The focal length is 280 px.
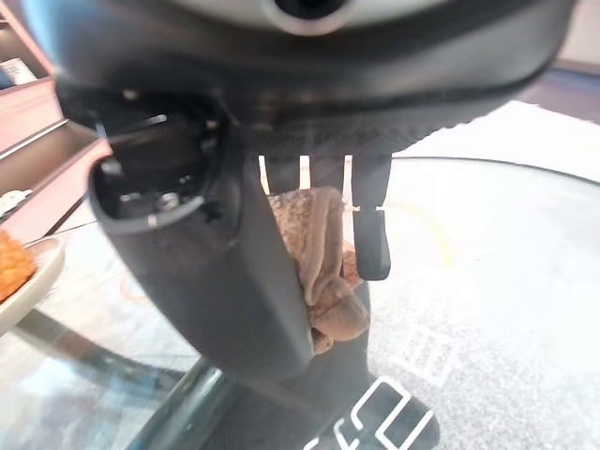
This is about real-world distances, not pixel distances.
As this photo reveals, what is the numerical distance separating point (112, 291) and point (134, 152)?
0.307 m

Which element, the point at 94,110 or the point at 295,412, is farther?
the point at 295,412

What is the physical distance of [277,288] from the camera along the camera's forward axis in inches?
3.48

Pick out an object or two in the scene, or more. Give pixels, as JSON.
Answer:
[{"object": "cloth", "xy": [314, 245]}]

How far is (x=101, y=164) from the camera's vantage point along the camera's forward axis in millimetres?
67

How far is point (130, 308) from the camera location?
10.83 inches

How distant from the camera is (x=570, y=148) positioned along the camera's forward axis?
0.655 m

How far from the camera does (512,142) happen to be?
75.7cm

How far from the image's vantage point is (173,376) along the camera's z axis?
211 millimetres

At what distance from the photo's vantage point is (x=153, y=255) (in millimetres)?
67

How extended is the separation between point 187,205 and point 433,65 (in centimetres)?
5.6

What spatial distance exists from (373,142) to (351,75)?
20mm

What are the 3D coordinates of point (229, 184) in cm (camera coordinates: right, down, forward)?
(-1.7, -1.2, 6.8)

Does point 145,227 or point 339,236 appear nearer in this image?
point 145,227

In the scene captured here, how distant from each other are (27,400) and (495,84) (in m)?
0.371

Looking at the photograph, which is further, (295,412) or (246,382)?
(295,412)

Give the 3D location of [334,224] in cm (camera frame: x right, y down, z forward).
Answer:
(1.3, -0.4, 10.6)

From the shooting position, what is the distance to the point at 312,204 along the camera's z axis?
4.04 inches
